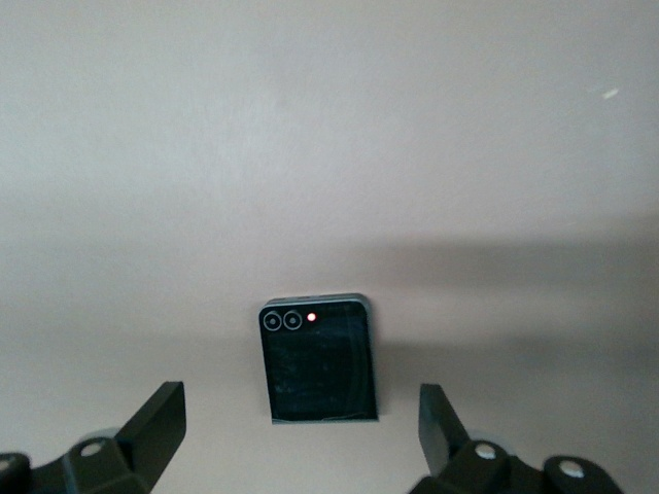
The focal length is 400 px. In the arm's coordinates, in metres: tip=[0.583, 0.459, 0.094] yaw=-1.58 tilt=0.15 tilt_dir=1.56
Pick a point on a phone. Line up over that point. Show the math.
Phone: pixel (314, 337)
Where the gripper would land: (333, 327)
Error right in the picture ≈ -0.013 m
Error up in the picture ≈ -0.006 m
Picture right, in the arm's axes = (cos(yaw), sin(yaw)) = (cos(-1.58), sin(-1.58)) = (-0.009, -1.000)
Picture up, in the arm's axes = (-sin(yaw), cos(yaw)) = (1.000, -0.009)
Move = error right * picture right + error up * picture up = -0.013 * (-0.009, -1.000) + (-0.006) * (1.000, -0.009) = (-0.006, 0.013) m
Target = tip + move = (0.583, 0.459) + (-0.006, 0.013) = (0.577, 0.472) m
Distance to move = sqrt((-0.006)^2 + 0.013^2) = 0.014 m
Lined up to begin with (within 0.02 m)? 0.014 < 0.02, so yes
